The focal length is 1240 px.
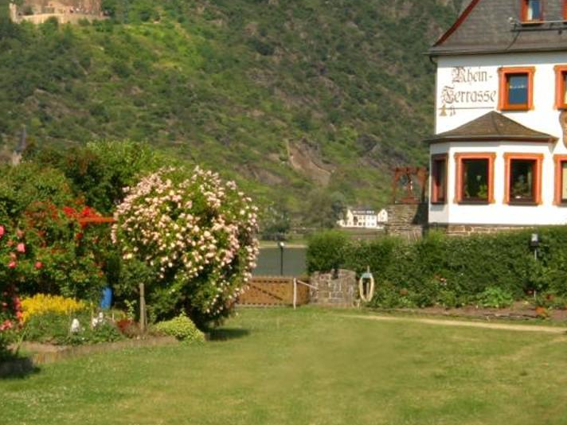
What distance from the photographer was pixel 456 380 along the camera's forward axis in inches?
772

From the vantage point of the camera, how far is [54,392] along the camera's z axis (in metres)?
17.4

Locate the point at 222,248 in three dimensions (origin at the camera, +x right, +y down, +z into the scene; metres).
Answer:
(-1.29, 0.77, 26.00)

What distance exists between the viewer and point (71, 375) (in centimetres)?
1920

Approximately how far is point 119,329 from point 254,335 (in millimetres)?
3777

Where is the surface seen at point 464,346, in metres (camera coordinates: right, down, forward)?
(3.59, 2.67, 24.76)

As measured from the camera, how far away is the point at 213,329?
88.1ft

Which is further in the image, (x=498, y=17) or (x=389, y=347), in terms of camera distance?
(x=498, y=17)

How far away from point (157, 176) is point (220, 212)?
157cm

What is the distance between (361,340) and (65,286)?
6312mm

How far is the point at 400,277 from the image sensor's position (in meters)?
36.5

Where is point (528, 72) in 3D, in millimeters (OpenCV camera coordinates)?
(7885, -4500, 40613)

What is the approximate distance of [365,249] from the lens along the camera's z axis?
37368mm

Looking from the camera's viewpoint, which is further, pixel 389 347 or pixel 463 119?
pixel 463 119

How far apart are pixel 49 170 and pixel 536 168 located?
58.3 ft

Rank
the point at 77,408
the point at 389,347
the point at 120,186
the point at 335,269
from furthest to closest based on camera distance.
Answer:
the point at 335,269 > the point at 120,186 > the point at 389,347 > the point at 77,408

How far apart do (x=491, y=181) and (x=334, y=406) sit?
24.0m

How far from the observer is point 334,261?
37.5m

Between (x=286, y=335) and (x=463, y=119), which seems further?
(x=463, y=119)

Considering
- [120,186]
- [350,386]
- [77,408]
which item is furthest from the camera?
[120,186]

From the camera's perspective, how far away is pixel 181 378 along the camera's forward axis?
63.7 ft

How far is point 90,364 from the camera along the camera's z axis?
67.2 ft

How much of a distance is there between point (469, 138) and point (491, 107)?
5.40 ft
